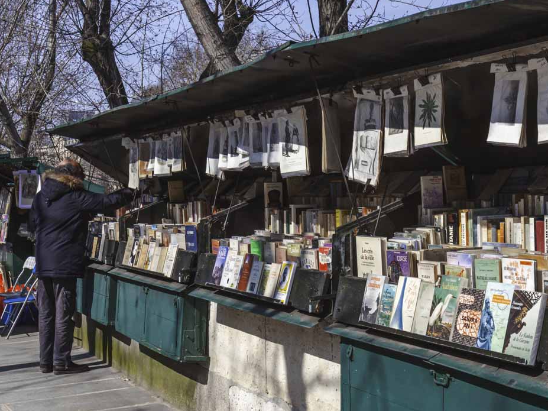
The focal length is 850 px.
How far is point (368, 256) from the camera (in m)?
4.574
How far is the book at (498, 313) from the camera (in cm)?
343.8
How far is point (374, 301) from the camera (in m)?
4.246
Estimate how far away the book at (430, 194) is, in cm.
526.2
